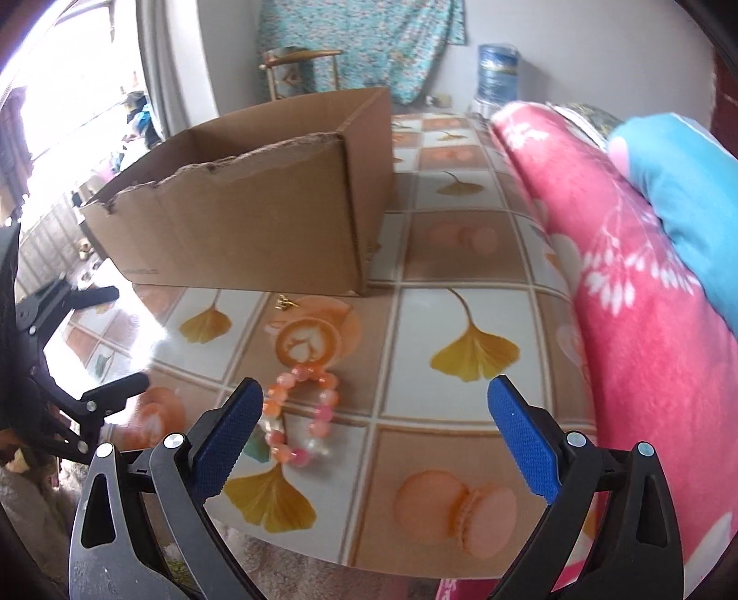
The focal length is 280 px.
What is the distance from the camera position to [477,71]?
3.792 ft

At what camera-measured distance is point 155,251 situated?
0.185m

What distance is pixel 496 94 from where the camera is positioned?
3.831ft

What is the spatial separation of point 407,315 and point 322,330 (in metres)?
0.055

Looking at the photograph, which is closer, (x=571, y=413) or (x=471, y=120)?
(x=571, y=413)

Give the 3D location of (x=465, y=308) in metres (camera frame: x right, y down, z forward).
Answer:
(0.057, 0.002, 0.177)

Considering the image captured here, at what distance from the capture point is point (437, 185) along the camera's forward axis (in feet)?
0.949

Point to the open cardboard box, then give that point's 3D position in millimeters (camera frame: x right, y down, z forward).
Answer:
(258, 222), at (-70, -49, 153)

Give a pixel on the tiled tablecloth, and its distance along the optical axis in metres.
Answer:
(461, 286), 0.189 metres

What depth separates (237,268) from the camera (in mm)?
189

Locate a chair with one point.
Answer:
[302,57]

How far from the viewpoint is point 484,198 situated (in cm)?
25.9

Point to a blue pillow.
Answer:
[682,185]

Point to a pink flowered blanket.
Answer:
(645, 300)

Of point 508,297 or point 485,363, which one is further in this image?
point 508,297

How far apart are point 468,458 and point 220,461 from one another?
0.109 meters

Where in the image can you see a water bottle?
[498, 69]

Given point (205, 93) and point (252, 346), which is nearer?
point (252, 346)

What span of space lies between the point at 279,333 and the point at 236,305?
5.1 centimetres

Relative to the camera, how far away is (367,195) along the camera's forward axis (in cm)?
17.5

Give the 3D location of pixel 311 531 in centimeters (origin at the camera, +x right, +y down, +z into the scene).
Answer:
(-3.2, 10.9, 10.1)

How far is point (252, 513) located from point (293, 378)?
0.268 feet

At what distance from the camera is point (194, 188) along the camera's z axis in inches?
5.29
